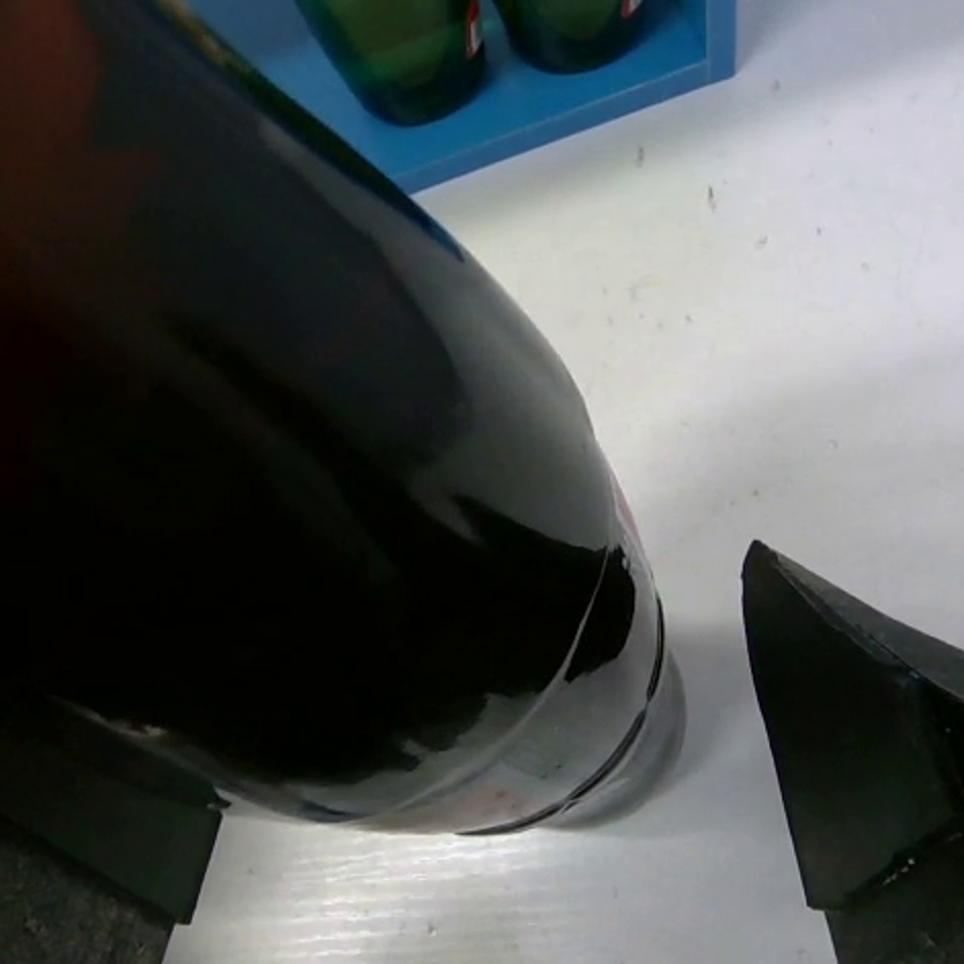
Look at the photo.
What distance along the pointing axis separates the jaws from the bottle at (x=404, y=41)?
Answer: About 23.8 cm.
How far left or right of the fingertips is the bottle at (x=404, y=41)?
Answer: Left by 4.7 cm.
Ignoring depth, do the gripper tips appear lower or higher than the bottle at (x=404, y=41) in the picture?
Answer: Lower.
